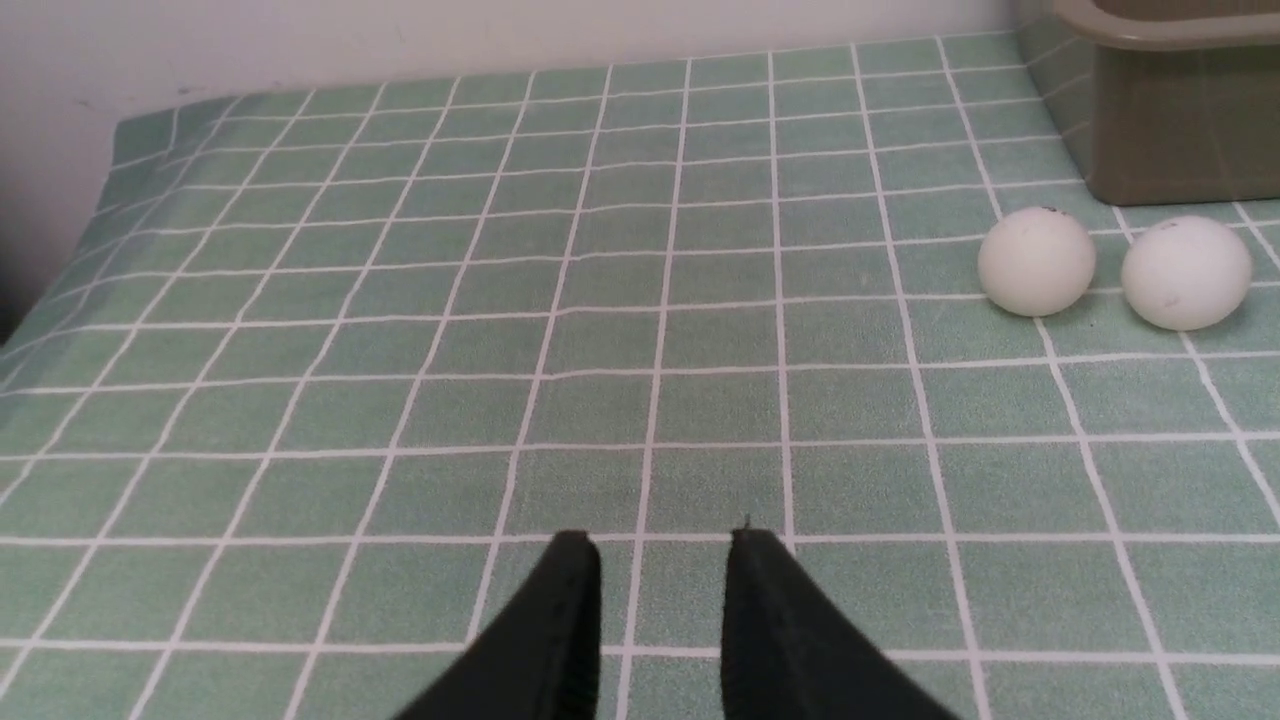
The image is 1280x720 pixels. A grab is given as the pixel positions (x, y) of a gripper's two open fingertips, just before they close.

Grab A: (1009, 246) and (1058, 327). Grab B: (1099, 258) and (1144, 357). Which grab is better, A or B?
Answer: A

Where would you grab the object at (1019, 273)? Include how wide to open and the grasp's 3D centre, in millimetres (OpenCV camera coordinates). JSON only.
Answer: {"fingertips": [[979, 230], [1079, 351]], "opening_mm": 78, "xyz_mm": [146, -33, 346]}

